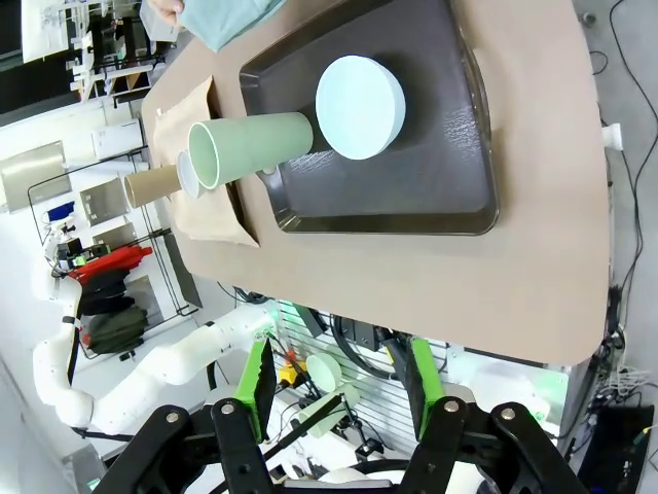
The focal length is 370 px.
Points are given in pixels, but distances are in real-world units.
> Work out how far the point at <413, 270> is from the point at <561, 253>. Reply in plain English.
They're about 22.4 centimetres apart.
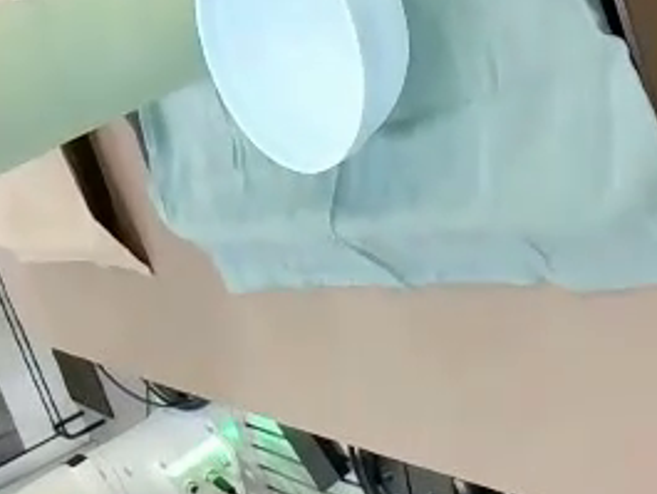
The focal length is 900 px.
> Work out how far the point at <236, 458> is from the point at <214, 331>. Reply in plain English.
They're about 31.8 centimetres apart.
